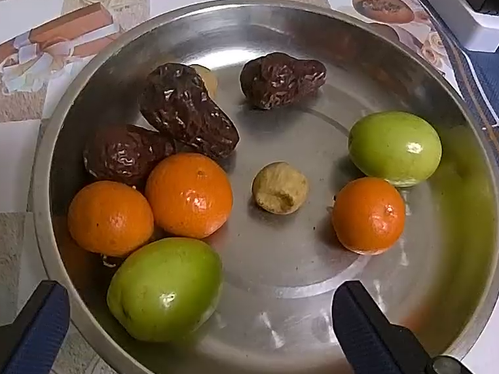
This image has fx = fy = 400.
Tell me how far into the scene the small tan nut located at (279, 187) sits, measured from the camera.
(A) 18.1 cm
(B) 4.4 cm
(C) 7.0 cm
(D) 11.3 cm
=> (A)
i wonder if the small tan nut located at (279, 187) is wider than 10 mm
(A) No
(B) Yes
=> (B)
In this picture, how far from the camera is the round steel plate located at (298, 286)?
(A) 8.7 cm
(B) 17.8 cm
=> (B)
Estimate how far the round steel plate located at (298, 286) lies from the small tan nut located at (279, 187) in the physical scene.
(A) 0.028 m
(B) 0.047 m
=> (B)
